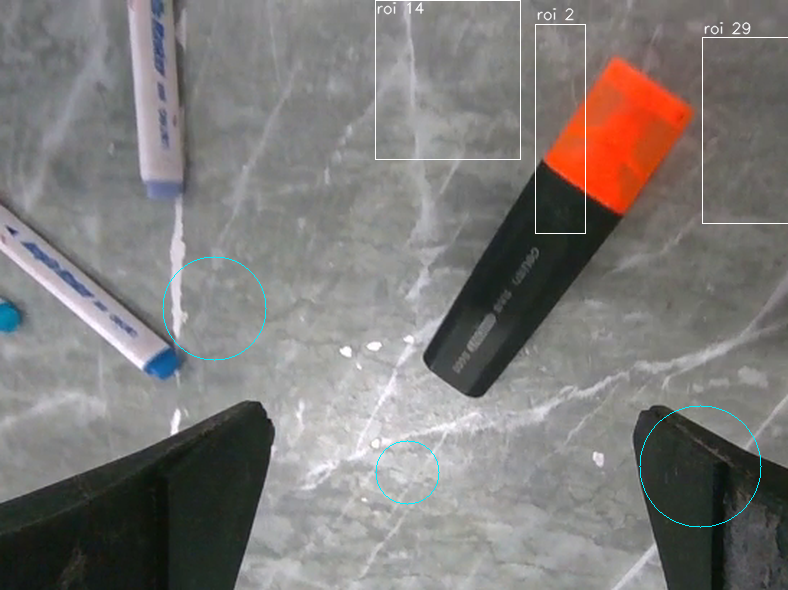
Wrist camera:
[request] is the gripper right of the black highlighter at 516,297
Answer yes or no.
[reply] no
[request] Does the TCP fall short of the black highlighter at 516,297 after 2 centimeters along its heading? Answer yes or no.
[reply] yes
